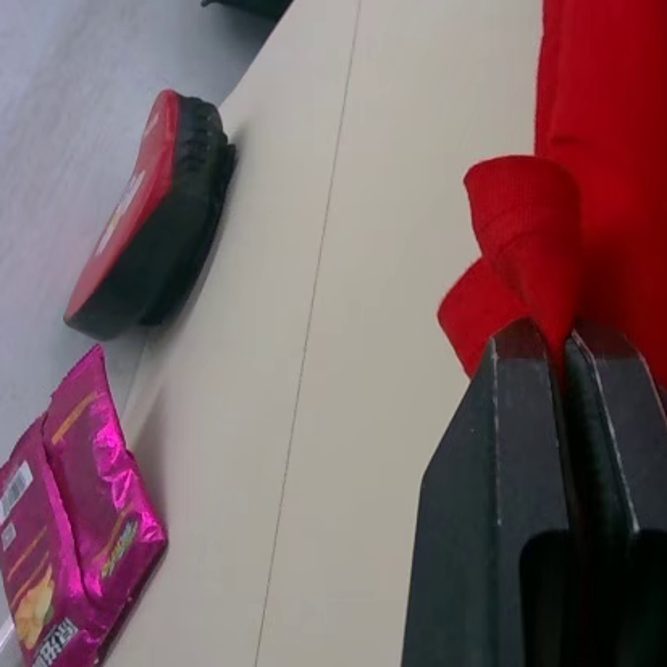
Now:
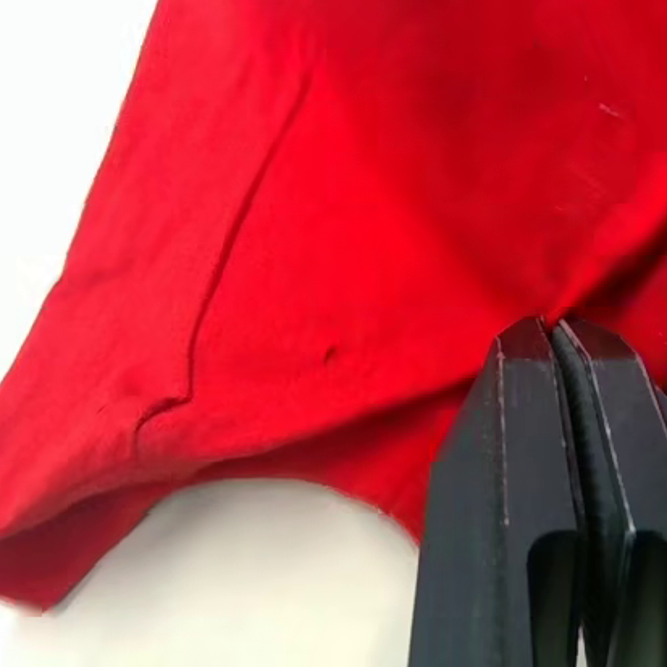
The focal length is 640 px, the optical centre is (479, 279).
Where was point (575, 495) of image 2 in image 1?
on the gripper
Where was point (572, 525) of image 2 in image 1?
on the gripper
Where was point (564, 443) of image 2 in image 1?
on the gripper
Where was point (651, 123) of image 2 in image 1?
out of view
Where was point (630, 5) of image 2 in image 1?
out of view
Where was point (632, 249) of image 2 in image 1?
moved
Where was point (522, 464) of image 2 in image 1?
on the gripper
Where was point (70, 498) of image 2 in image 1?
out of view
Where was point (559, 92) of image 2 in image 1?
out of view
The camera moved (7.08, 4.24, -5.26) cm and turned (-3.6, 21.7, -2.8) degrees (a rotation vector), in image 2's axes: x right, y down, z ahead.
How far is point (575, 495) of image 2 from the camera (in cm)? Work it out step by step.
Match in image 1: it moves with the camera, so can't triangulate
Depth by eye ≈ 6.1 cm
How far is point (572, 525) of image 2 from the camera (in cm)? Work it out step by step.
Match in image 1: it moves with the camera, so can't triangulate
Depth by eye ≈ 5.7 cm
